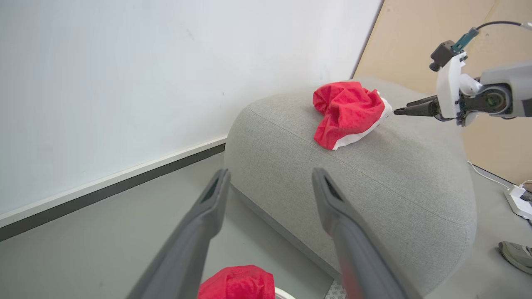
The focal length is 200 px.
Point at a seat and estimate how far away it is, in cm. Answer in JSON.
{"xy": [395, 186], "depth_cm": 34.9}
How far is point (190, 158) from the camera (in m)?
0.761
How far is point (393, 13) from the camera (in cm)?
119.9
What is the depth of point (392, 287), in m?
0.053
